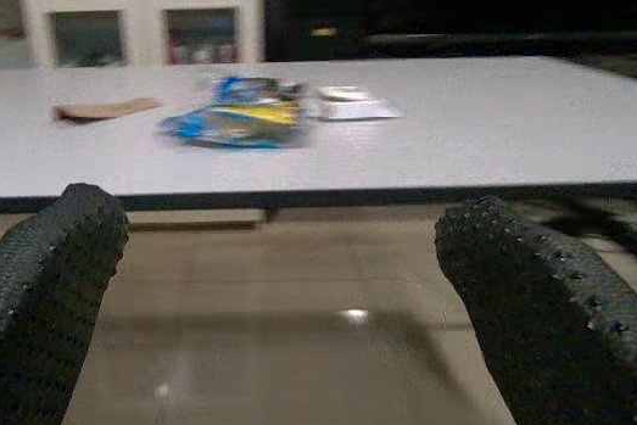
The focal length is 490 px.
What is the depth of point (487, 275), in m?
0.09
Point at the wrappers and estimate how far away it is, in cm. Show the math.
Location: (238, 118)
Opposite edges: (186, 112), (305, 112)
Span in the image = 305 − 186 = 119 px
Physical span ≈ 13.5 cm
Depth = focal length × physical span / span in the image = 490 × 13.5 / 119 = 55.6 cm
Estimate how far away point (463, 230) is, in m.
0.09
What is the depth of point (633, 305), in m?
0.06
